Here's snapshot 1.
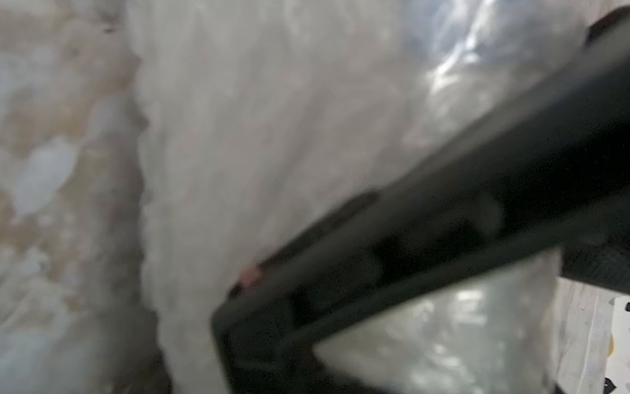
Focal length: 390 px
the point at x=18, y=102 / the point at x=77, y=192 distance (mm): 17
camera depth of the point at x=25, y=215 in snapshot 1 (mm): 78
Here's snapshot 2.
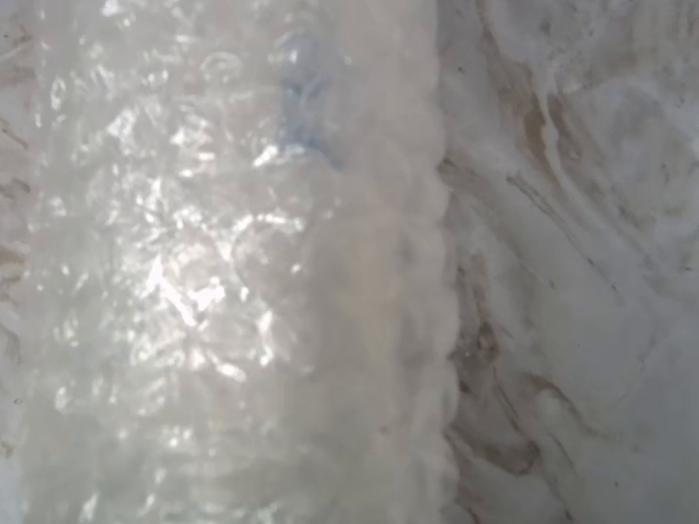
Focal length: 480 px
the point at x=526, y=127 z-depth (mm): 187
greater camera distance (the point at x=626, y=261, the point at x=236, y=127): point at x=626, y=261
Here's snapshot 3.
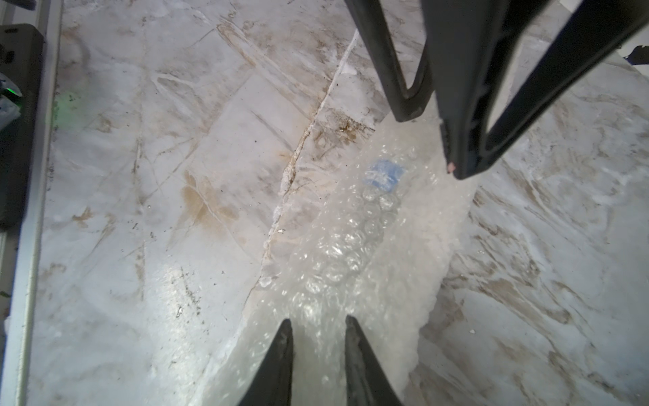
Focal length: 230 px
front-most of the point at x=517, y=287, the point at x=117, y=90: point at x=517, y=287
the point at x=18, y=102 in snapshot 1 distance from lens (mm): 73
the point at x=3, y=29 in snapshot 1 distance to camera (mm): 70
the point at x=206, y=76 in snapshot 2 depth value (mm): 65
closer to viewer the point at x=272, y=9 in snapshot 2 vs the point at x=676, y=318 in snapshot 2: point at x=272, y=9 in snapshot 2
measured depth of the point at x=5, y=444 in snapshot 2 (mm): 105
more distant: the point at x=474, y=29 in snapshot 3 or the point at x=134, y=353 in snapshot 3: point at x=134, y=353 in snapshot 3
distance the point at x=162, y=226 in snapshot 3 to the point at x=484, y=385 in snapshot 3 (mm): 247
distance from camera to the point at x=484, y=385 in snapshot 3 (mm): 151
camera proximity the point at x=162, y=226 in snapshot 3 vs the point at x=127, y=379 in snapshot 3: point at x=127, y=379 in snapshot 3
